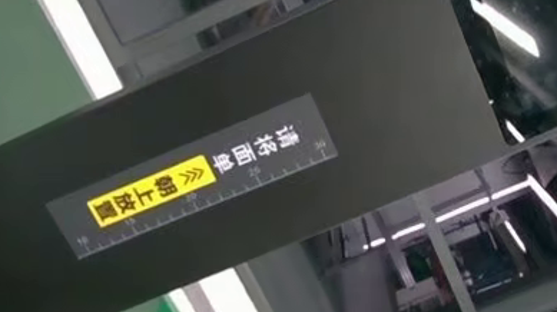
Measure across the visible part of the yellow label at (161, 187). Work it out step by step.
Physical size ≈ 9.3 cm
Endpoints: (93, 215), (211, 167)
Size in pixels = √((211 - 93)² + (215 - 167)²) = 127 px
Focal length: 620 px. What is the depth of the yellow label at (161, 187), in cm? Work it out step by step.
Depth = focal length · physical size / size in pixels = 620 · 9.3 / 127 = 45.4 cm
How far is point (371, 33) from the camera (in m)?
0.389
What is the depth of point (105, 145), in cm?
42.0
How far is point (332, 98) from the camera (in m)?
0.402
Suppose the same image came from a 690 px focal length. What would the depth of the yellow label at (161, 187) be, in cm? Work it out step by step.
Depth = focal length · physical size / size in pixels = 690 · 9.3 / 127 = 50.5 cm
